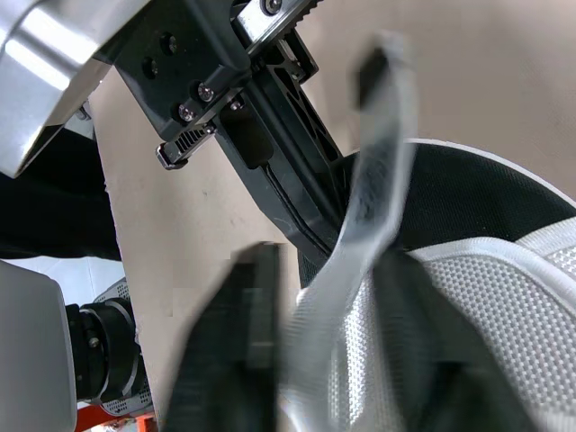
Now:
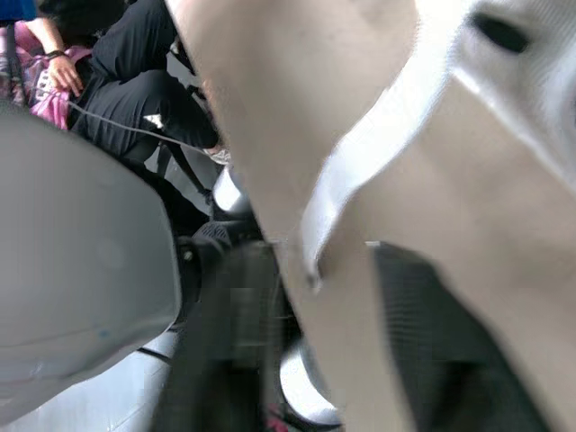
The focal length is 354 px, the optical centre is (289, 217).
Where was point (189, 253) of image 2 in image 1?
[94, 339]
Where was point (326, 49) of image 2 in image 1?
[229, 213]
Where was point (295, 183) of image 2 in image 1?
hidden
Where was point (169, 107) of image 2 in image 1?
hidden
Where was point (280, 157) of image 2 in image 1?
[175, 314]
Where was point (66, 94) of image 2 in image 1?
out of view
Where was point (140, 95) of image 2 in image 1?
hidden
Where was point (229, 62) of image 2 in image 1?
[134, 162]
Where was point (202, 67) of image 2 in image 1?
[107, 152]
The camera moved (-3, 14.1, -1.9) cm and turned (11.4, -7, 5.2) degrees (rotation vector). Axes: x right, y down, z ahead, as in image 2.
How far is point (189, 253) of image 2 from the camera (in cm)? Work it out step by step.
Match in image 1: (94, 339)
Lens distortion: small
Without the rotation = (94, 339) rotated by (-11.4, 7, -5.2) degrees = (147, 431)
Shift in y = 431 - 253 = 178 px
Pixels from centre = 431 - 217 = 214 px
Depth = (focal length × move down - pixels from centre × move ahead) / shift = (354 × 14.1 - 214 × (-1.9)) / 178 = (4991.4 - (-406.6)) / 178 = 5398 / 178 = 30.3 cm
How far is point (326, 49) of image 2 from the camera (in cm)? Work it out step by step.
Match in image 1: (229, 213)
Lens distortion: small
Without the rotation = (229, 213) rotated by (-11.4, 7, -5.2) degrees = (275, 287)
Shift in y = 287 - 49 = 238 px
Pixels from centre = 287 - 217 = 70 px
Depth = (focal length × move down - pixels from centre × move ahead) / shift = (354 × 14.1 - 70 × (-1.9)) / 238 = (4991.4 - (-133)) / 238 = 5124.4 / 238 = 21.5 cm
